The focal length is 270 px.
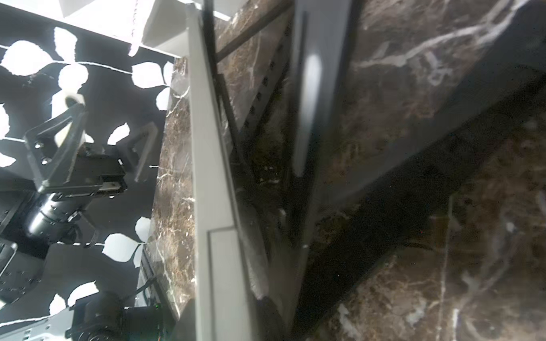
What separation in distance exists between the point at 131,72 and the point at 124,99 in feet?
0.24

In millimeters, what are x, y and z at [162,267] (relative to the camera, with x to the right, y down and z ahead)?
(-242, 196, 562)

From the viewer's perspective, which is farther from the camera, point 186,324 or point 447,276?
point 447,276

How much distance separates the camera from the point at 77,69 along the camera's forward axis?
619 millimetres

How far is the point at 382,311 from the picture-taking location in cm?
17.3

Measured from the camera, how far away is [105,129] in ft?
2.20

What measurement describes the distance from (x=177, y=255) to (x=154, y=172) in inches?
13.91

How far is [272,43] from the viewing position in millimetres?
300

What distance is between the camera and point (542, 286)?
125mm

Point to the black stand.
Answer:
(313, 75)

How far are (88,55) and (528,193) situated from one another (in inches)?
32.59

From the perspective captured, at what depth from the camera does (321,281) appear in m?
0.20

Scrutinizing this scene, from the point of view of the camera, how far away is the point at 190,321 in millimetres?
75

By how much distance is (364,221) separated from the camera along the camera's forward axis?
7.26 inches

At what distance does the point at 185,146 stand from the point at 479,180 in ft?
1.57

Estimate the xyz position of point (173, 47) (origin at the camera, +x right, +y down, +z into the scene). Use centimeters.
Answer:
(-18.8, -21.7, 47.6)

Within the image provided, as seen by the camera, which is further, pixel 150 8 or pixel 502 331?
pixel 150 8

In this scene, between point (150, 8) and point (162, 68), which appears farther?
point (162, 68)
